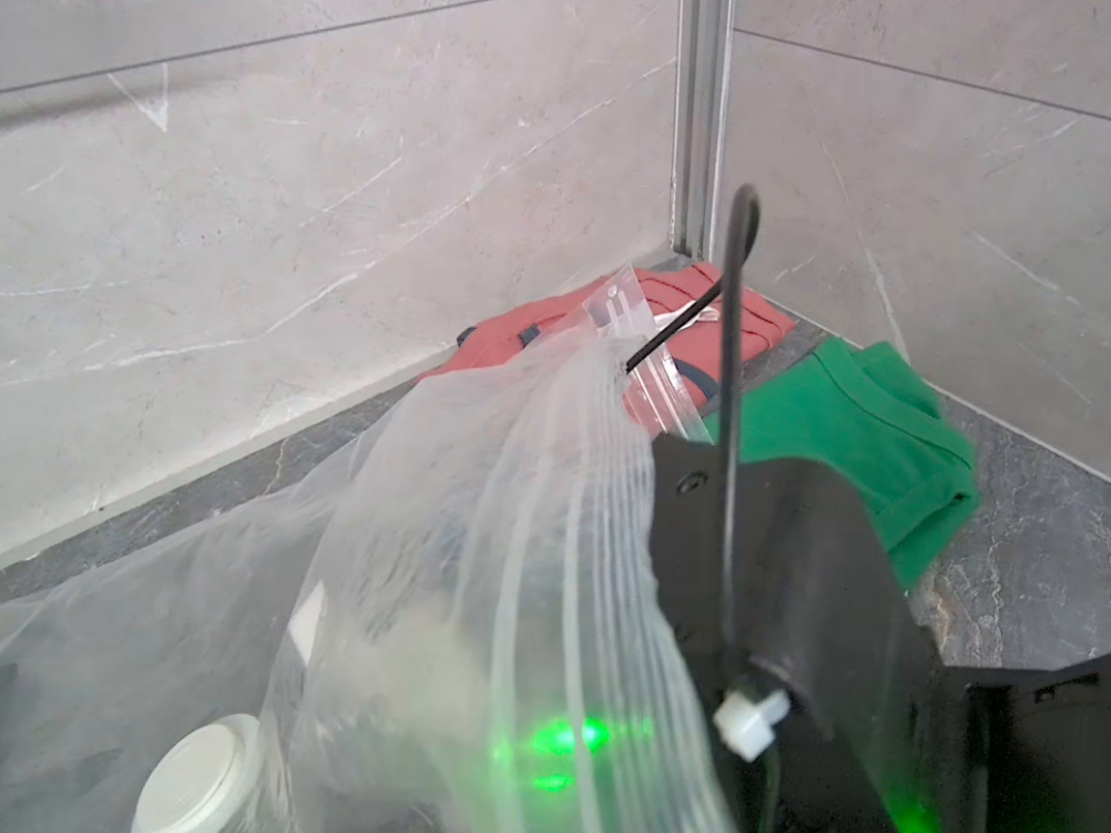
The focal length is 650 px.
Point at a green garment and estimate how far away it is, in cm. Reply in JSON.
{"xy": [847, 411], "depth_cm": 49.5}
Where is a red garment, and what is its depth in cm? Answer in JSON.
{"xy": [499, 331], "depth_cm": 56.1}
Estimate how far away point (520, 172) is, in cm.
57.6
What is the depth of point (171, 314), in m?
0.446
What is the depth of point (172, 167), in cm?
40.7
